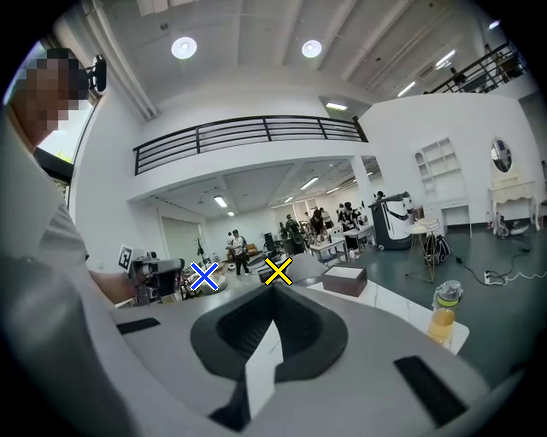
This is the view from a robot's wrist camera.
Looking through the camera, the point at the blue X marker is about 3.85 m away.
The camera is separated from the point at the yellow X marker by 2.59 m.
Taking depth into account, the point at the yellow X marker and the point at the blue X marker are 2.90 m apart.
